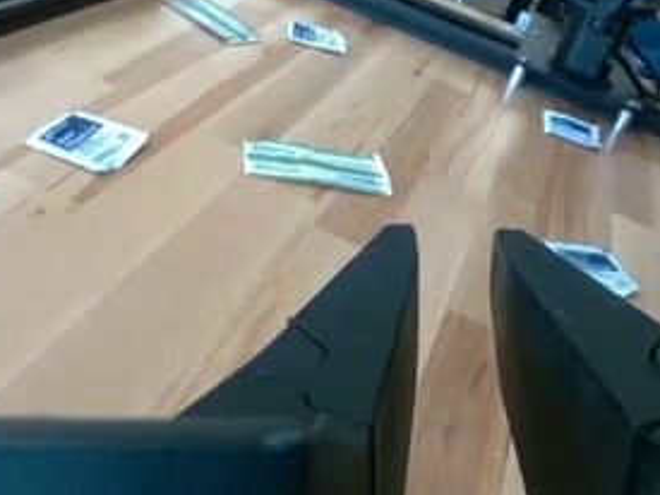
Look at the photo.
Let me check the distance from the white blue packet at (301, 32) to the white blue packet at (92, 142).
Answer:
11.3 inches
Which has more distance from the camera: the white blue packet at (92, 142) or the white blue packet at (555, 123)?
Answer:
the white blue packet at (555, 123)
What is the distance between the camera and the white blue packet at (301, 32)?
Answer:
26.8 inches
